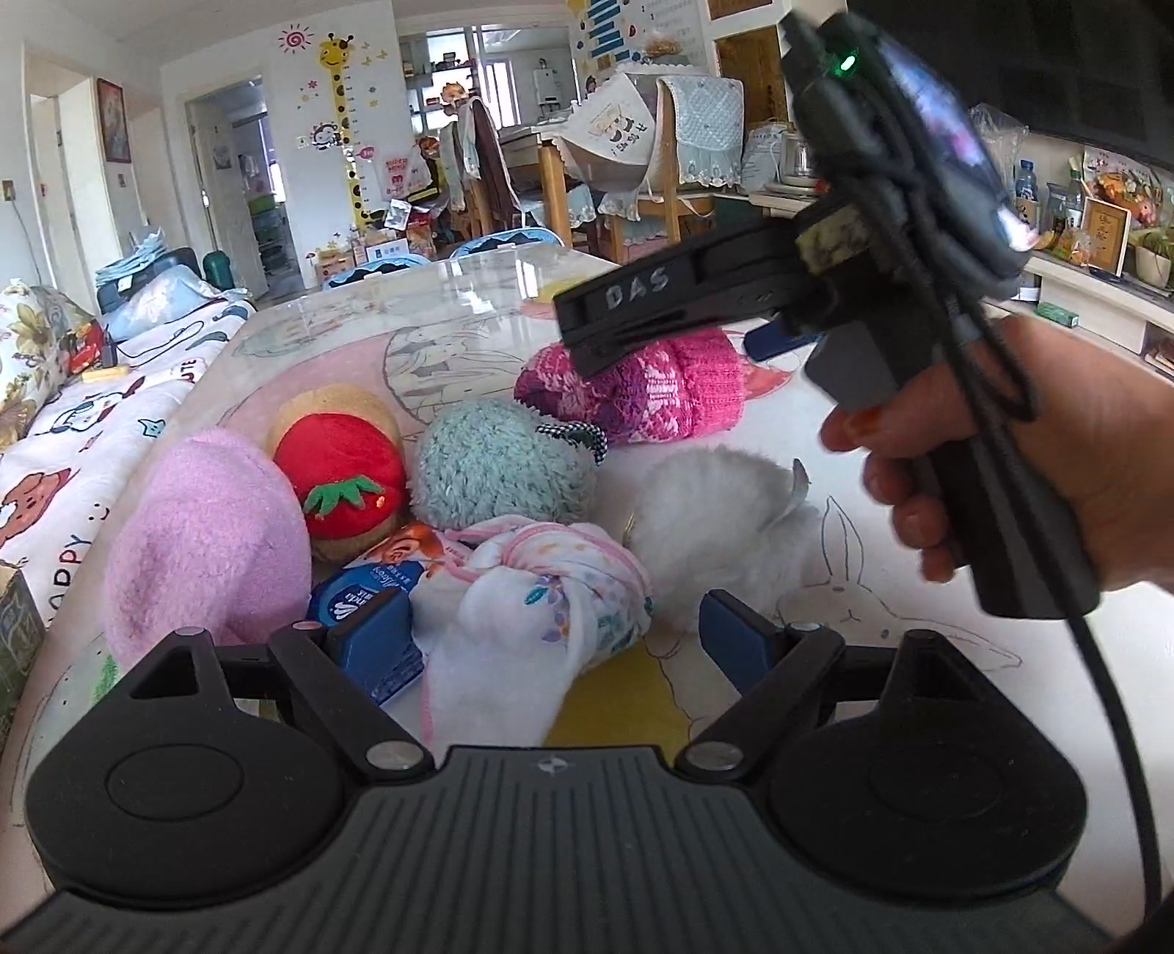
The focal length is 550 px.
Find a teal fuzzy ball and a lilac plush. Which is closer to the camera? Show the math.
Teal fuzzy ball: pixel (486, 461), depth ≈ 18.5 cm
Lilac plush: pixel (213, 548), depth ≈ 11.7 cm
Depths: 11.7 < 18.5
Closer to the camera: lilac plush
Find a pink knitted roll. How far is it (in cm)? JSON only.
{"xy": [679, 389], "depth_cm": 23.6}
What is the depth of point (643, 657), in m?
0.16
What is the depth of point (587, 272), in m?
0.63
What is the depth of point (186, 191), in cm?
275.8
